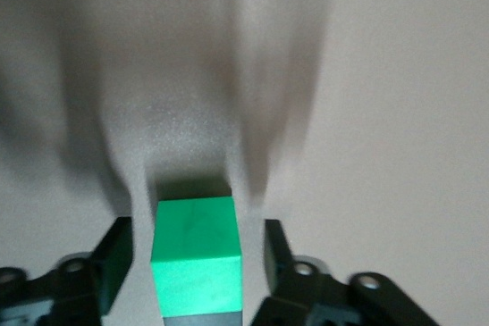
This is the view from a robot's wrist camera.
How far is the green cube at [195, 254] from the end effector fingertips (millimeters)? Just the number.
33

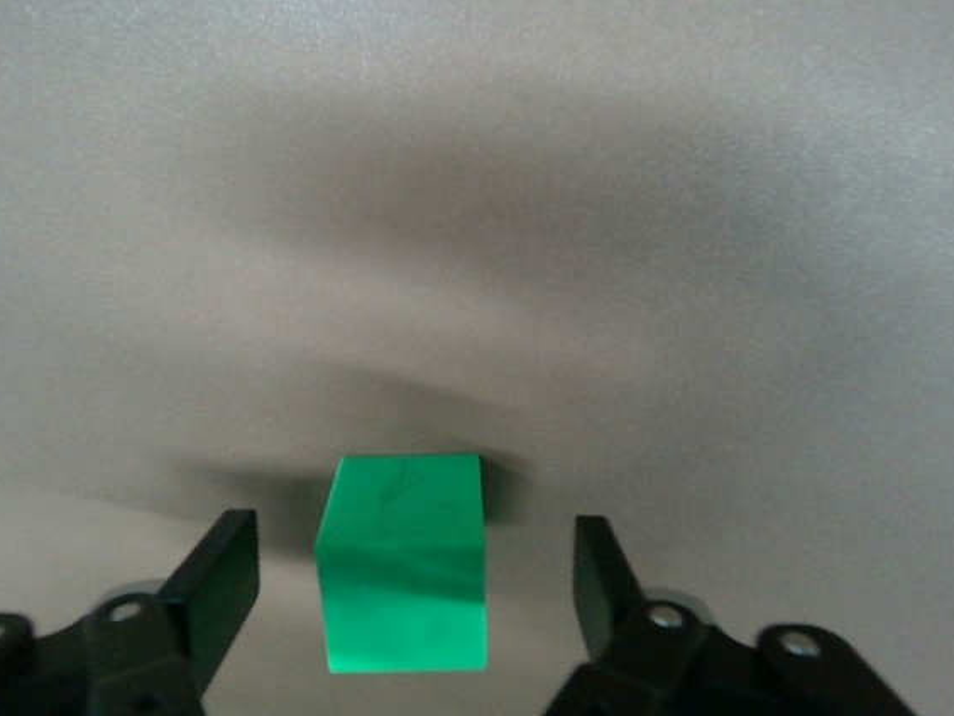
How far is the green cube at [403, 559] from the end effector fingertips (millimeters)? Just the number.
39

